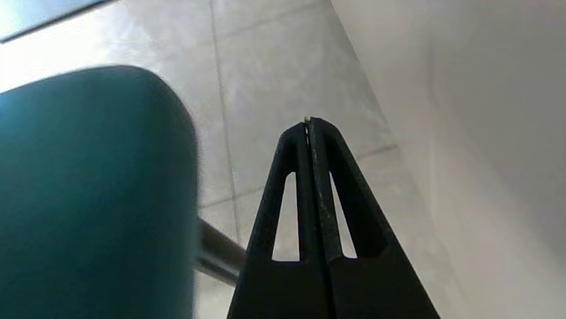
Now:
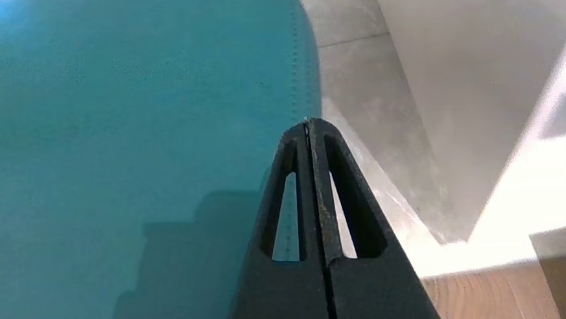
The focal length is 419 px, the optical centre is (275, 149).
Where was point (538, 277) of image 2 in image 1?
out of view
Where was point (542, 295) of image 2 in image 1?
out of view
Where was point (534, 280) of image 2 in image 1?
out of view
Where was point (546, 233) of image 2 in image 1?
out of view
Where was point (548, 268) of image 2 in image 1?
out of view
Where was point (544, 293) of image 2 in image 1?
out of view
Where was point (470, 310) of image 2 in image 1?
out of view
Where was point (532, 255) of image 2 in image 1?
out of view
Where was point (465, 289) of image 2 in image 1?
out of view
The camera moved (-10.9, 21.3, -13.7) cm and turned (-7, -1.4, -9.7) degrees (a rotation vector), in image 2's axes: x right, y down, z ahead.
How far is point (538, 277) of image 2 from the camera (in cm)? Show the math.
Same point in image 1: out of view, so can't triangulate
Estimated depth ~ 65.8 cm
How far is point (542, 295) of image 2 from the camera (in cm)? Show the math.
Same point in image 1: out of view, so can't triangulate
Estimated depth ~ 64.4 cm
